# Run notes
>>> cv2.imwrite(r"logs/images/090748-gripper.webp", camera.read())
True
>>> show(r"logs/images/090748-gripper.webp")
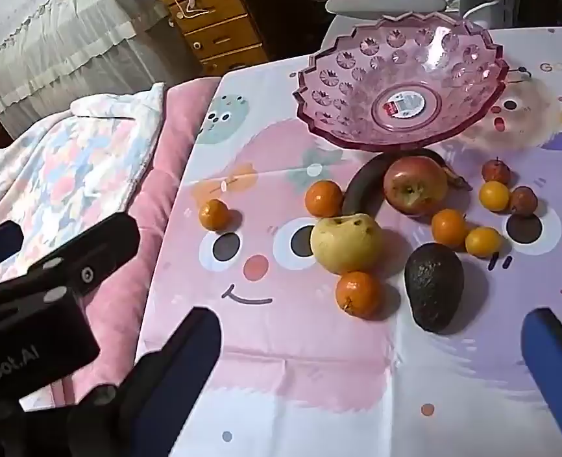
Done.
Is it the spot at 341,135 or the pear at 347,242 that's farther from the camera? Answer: the spot at 341,135
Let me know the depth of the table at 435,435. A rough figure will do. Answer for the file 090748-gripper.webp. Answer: ~31 centimeters
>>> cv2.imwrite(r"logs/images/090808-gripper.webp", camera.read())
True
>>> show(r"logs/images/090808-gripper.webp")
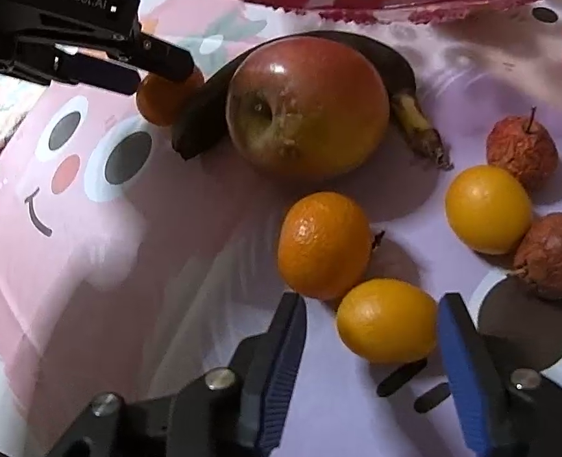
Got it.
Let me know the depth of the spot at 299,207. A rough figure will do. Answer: ~15 centimeters
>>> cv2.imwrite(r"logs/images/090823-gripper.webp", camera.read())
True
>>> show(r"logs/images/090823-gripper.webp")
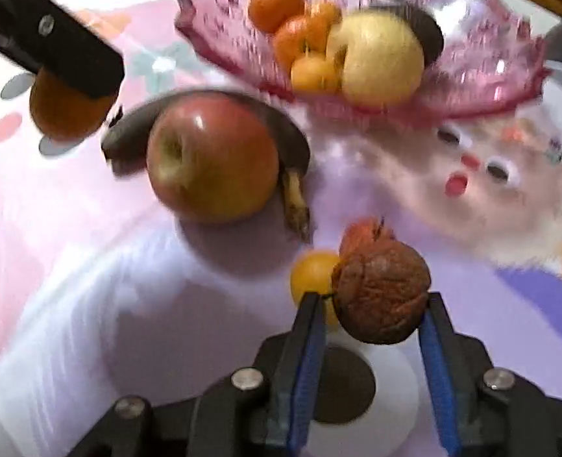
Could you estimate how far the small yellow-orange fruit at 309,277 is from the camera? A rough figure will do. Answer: ~18 centimeters
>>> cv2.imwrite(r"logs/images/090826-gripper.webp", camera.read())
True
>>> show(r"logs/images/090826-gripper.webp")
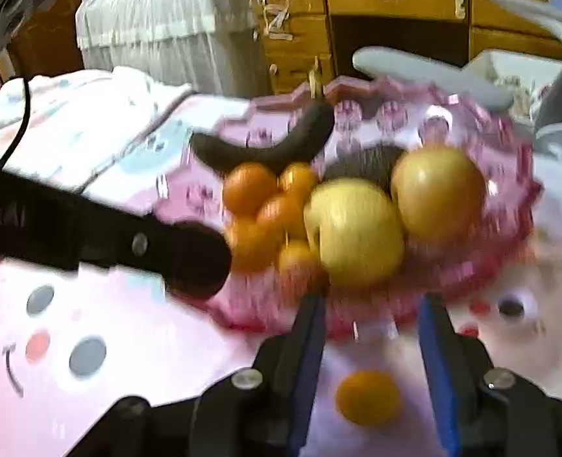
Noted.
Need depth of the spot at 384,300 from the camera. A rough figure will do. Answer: ~23 centimeters
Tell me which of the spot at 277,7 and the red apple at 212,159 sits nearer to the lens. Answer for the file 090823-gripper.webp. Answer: the red apple at 212,159
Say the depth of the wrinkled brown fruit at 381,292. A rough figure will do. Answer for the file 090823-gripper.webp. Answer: ~10 centimeters
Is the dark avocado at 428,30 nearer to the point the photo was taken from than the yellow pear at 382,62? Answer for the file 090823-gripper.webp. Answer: no
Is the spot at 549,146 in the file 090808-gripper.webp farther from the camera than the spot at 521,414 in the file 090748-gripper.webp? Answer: no
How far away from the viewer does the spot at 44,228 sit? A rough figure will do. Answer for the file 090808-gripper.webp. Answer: ~26 centimeters
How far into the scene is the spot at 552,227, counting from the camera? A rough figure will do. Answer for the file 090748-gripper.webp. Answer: ~35 centimeters
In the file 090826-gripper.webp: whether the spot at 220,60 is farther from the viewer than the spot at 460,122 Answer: yes
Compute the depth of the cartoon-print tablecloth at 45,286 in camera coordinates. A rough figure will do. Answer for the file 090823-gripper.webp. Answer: ~20 centimeters
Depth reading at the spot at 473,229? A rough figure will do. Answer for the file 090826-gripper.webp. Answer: ~24 centimeters
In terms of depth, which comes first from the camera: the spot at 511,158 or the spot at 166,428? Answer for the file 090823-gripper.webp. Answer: the spot at 166,428
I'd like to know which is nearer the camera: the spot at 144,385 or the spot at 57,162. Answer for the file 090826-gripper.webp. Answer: the spot at 144,385
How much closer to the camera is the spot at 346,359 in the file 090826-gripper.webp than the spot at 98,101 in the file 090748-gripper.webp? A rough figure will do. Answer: 90 centimeters
